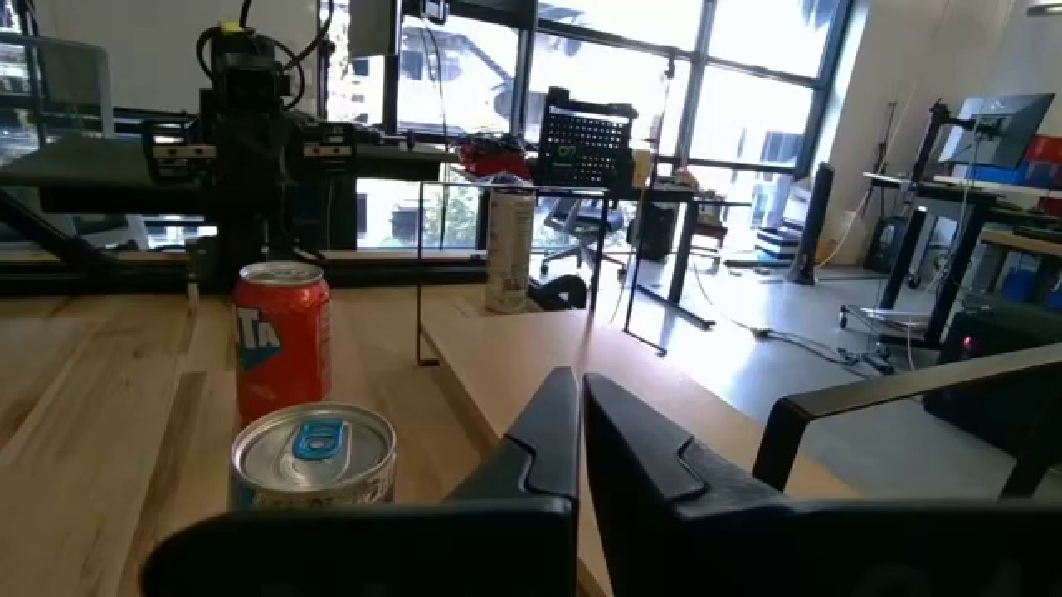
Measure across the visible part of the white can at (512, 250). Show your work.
Real size ≈ 5.2 cm
Opposite edges: (488, 249), (529, 251)
Size in pixels = √((529 − 488)² + (251 − 249)²) = 41 px
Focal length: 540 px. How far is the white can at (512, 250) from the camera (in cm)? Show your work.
Distance = focal length × real size / size in pixels = 540 × 5.2 / 41 = 68.5 cm
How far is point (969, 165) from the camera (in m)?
3.315
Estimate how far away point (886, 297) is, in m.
3.434
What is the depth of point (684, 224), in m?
3.437
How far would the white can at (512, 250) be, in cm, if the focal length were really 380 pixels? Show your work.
Distance = focal length × real size / size in pixels = 380 × 5.2 / 41 = 48.2 cm
